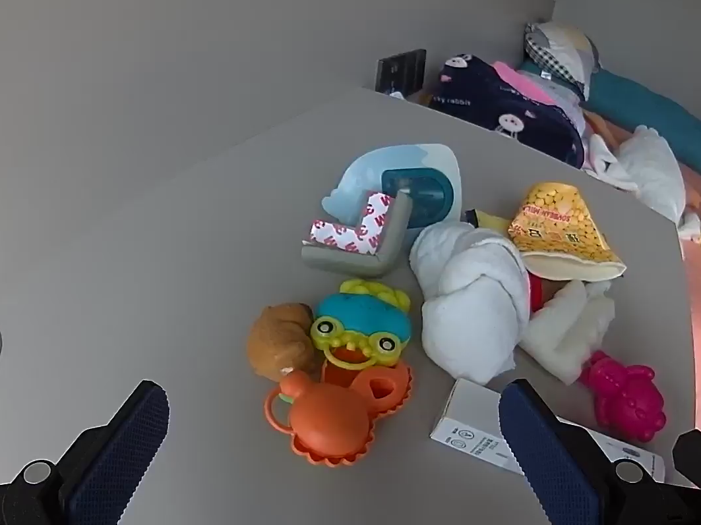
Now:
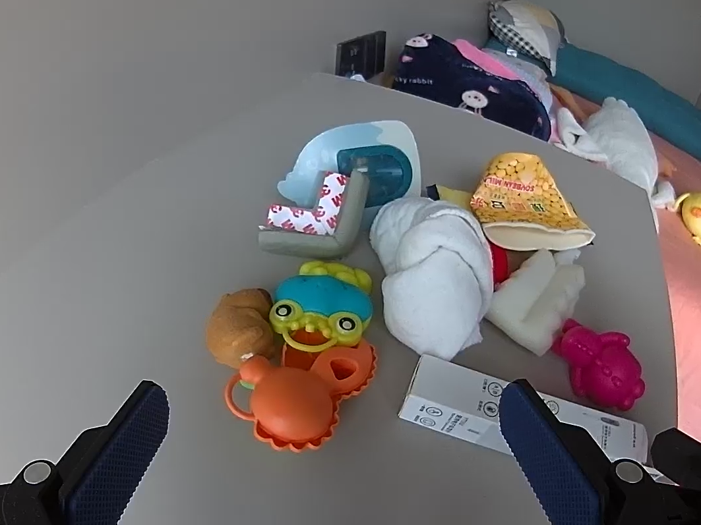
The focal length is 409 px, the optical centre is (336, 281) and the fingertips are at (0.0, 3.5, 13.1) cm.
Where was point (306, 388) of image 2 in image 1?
[344, 405]
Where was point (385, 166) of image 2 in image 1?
[427, 189]
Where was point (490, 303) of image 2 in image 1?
[525, 331]
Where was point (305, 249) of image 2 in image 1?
[347, 266]
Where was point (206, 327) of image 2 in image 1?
[246, 338]
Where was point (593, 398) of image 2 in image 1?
[616, 429]
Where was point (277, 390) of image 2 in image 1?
[316, 406]
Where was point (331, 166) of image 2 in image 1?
[375, 186]
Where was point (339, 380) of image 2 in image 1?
[377, 399]
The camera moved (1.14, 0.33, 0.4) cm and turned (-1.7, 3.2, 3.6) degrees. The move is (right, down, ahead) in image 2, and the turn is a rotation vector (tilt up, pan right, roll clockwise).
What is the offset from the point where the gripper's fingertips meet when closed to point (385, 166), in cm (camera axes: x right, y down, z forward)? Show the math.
In image 1: (427, 189)
Lens distortion: too large to triangulate
Depth by eye ~ 28.8 cm
Right of the camera ~ 3.6 cm
Down from the camera ~ -8.4 cm
Offset = (right, down, depth) - fingertips = (3.6, -8.4, 28.8) - (0.0, 3.5, 13.1) = (3.6, -11.9, 15.7) cm
If I closed now, would that point be between the fingertips? no
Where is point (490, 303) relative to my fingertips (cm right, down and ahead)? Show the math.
In image 1: (525, 331)
Lens distortion: too large to triangulate
Depth by eye ~ 22.9 cm
Right of the camera ~ 9.1 cm
Down from the camera ~ 1.3 cm
Offset = (right, down, depth) - fingertips = (9.1, 1.3, 22.9) - (0.0, 3.5, 13.1) = (9.1, -2.2, 9.8) cm
If I closed now, would that point be between the fingertips? no
